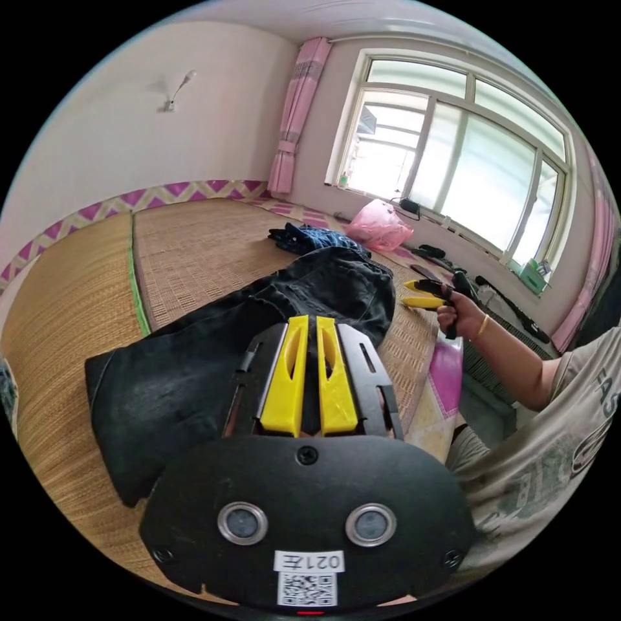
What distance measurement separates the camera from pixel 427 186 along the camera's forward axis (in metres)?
1.148

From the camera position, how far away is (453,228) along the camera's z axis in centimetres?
110.9

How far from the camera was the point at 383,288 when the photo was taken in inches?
18.83

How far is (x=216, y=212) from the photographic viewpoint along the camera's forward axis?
1037 mm

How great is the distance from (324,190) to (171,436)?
203.0 centimetres

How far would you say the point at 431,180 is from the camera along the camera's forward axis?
3.616 feet

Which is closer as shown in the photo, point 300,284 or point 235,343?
point 235,343

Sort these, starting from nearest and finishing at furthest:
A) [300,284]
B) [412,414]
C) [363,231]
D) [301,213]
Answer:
[412,414] → [300,284] → [363,231] → [301,213]

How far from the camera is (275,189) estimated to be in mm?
1708

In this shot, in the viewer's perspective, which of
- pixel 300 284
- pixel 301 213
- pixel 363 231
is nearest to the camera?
pixel 300 284

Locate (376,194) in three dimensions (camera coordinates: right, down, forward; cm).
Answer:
(60.8, -112.5, 142.7)

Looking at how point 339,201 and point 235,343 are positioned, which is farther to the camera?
point 339,201

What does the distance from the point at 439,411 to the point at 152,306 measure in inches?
25.25

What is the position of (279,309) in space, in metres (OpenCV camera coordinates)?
(-0.060, -0.010, 0.338)

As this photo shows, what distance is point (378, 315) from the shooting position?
1.313ft

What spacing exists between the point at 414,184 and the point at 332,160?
0.830 metres

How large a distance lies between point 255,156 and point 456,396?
8.190 feet

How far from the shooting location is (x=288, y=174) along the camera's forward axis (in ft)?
5.387

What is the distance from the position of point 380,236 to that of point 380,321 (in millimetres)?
792

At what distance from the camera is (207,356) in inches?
10.44

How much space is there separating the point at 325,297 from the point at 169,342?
0.346 meters

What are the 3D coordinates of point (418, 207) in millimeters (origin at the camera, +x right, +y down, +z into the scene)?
(868, -870, 1189)

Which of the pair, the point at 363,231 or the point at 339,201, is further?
the point at 339,201
